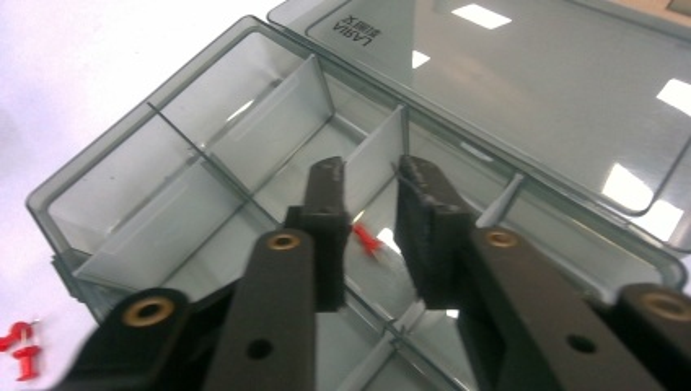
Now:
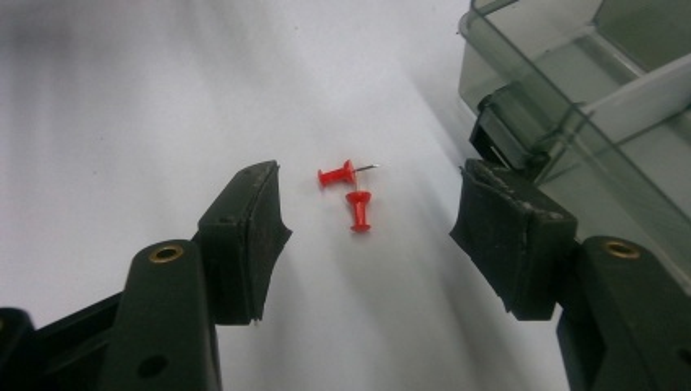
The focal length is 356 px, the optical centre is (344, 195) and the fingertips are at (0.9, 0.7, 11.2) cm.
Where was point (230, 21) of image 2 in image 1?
out of view
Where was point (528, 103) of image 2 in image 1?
[64, 268]
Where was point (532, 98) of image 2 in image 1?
[64, 265]
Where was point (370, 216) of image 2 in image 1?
[37, 363]
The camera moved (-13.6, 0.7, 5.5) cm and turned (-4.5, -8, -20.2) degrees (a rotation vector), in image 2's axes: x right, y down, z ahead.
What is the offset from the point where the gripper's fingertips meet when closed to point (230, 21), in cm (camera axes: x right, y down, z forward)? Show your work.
In image 1: out of view, so can't triangulate
Depth by eye ≈ 18.5 cm
Right of the camera = (x - centre x) * depth / focal length = (230 - 344) * 18.5 / 356 = -5.9 cm
Down from the camera = (y - centre y) * depth / focal length = (21 - 195) * 18.5 / 356 = -9.0 cm
From the fingertips = (right, down, depth) - fingertips = (-5.9, -9.0, 18.5) - (0.9, 0.7, 11.2) = (-6.8, -9.7, 7.3) cm
Is that point where the fingertips would close? no
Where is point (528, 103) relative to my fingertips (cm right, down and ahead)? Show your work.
In image 1: (64, 268)
Lens distortion: small
Corrected for the turn = (64, 268) rotated by (4.5, 8, 20.2) degrees = (134, 151)
Parallax in x = 134 - 528 = -394 px
Pixels from centre = 134 - 344 = -210 px
Depth = (focal length * move right - pixels from centre * move ahead) / parallax = (356 * (-13.6) - (-210) * 5.5) / (-394) = (-4841.6 - (-1155)) / (-394) = -3686.6 / (-394) = 9.4 cm
Right of the camera = (x - centre x) * depth / focal length = (528 - 344) * 9.4 / 356 = 4.9 cm
Down from the camera = (y - centre y) * depth / focal length = (103 - 195) * 9.4 / 356 = -2.4 cm
From the fingertips = (right, down, depth) - fingertips = (4.9, -2.4, 9.4) - (0.9, 0.7, 11.2) = (4.0, -3.1, -1.8) cm
Is that point where the fingertips would close? no
